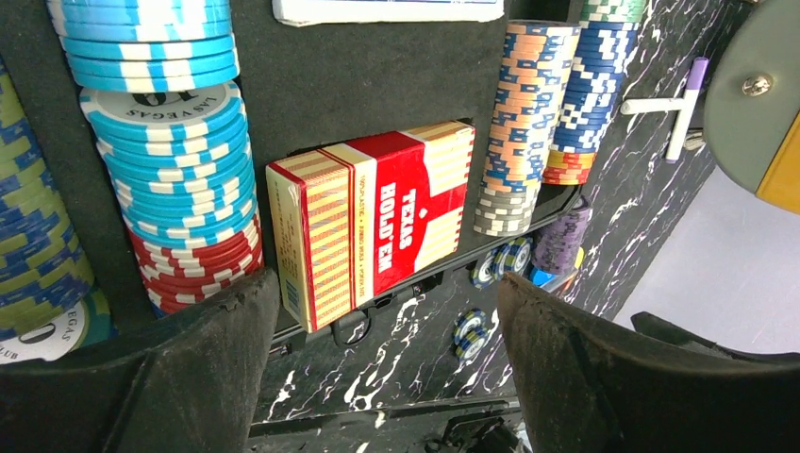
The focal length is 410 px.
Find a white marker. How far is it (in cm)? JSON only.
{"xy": [701, 61], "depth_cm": 40.8}
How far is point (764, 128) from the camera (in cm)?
39.7
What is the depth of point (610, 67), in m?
0.205
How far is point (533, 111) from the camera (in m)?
0.185
